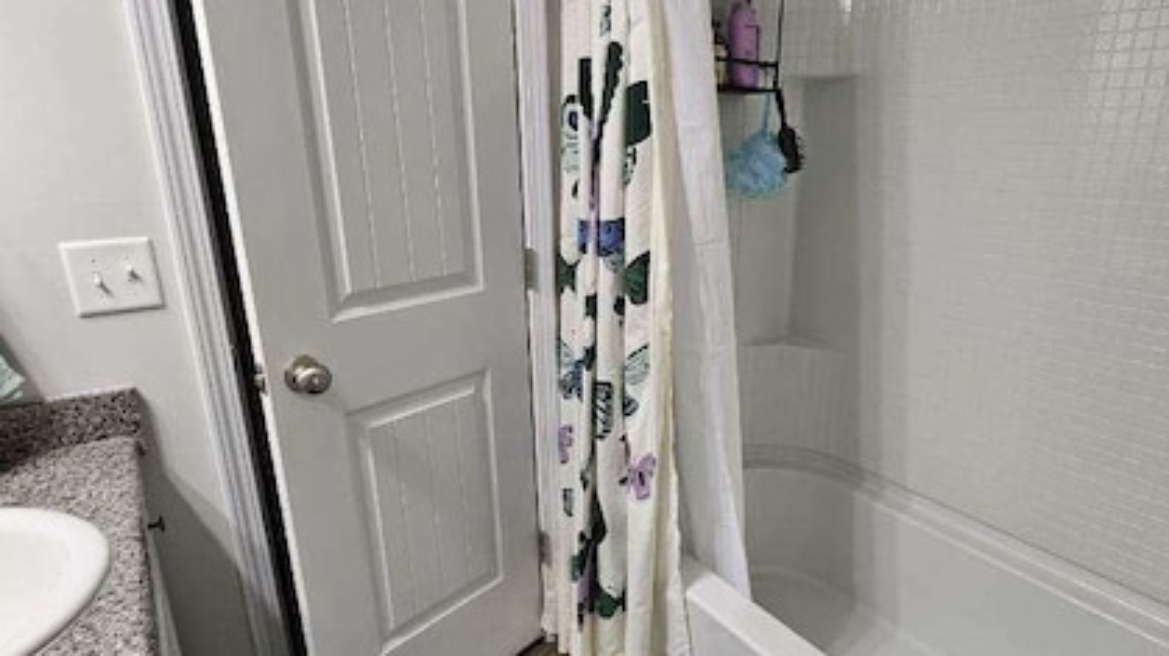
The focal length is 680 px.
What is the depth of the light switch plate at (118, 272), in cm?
104.2
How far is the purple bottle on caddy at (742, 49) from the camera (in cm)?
157.7
